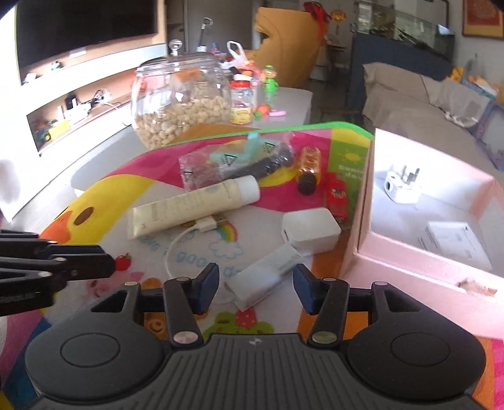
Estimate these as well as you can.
If the cream tube were spun around to face directly toward the black cap at (307, 183), which side of the picture would it be facing, left or right?
A. right B. left
-> A.
If a depth image from this camera shows near things brighter, would the black cap at (307, 183) appear darker than the white plug adapter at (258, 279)?
A. yes B. no
-> A.
Should a gripper that must stay clear of the cream tube avoid moving right from the black cap at (307, 183), as seen by the camera?
A. no B. yes
-> A.
Using screen coordinates where y increases downward, is the dy needed to move a cursor from the white plug adapter to the black cap at (307, 183) negative or positive?
A. positive B. negative
-> B.
Is a left pan the correct fix for the pink-rimmed white box at (386, 248) being off-centre?
A. no B. yes
-> A.
